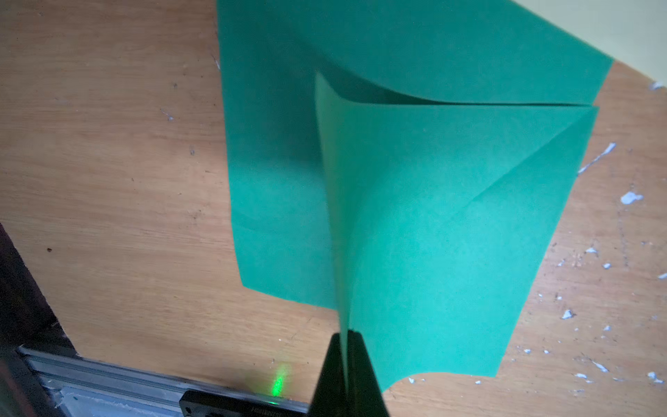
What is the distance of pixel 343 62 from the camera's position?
0.119 meters

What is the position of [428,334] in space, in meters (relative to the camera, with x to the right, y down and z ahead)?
(0.067, 0.089, 0.181)

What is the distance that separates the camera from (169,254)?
0.625ft

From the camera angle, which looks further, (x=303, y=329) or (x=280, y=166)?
(x=303, y=329)

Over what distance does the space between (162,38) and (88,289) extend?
23.6 centimetres

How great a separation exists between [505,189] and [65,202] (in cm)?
31.5

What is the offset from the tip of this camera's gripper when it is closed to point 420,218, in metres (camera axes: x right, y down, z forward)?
(0.048, -0.046, 0.048)

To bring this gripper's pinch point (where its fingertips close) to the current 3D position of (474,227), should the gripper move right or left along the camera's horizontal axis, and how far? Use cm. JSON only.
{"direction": "right", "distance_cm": 8.0}

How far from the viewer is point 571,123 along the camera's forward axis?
0.380ft

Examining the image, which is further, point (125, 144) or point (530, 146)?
point (125, 144)

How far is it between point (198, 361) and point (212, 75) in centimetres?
25.9

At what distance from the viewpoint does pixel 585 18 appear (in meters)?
0.100

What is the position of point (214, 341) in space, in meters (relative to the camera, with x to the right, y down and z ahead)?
(-0.124, 0.118, 0.227)

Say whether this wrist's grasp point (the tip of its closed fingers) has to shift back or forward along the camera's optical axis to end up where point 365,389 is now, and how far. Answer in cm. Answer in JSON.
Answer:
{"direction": "back", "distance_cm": 2.8}

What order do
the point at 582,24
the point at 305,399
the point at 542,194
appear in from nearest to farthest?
the point at 582,24, the point at 542,194, the point at 305,399

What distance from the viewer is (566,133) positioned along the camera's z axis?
0.118m

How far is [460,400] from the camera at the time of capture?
209mm

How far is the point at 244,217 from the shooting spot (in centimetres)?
16.6

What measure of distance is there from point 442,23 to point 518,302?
6.54 inches

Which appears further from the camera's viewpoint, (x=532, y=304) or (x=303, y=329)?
(x=303, y=329)

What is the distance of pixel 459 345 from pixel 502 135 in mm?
149

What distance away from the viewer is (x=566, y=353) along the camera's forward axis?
0.172 m

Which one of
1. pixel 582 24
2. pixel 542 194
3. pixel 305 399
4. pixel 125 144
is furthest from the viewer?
pixel 305 399

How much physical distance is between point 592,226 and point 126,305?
371 mm

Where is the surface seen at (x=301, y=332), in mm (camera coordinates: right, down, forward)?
(-35, 99, 204)

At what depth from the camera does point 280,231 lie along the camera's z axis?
0.166m

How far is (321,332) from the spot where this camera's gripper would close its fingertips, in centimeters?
11.6
